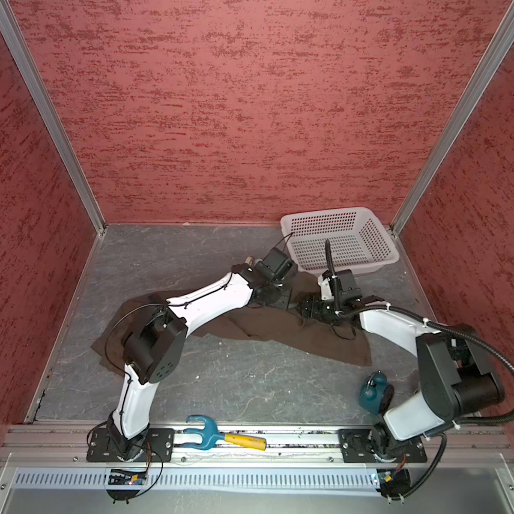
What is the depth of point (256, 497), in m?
0.693
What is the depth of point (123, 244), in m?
1.179
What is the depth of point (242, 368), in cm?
88.2
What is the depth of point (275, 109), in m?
0.902
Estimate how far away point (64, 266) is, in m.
1.029
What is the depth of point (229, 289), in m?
0.605
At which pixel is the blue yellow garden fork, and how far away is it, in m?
(210, 430), 0.765 m
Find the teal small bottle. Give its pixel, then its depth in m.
(371, 395), 0.759 m
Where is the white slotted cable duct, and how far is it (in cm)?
(266, 479), 71.5 cm
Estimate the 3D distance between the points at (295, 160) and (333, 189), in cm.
20.2
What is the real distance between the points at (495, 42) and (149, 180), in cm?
104.5
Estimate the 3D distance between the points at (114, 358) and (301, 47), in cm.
96.2
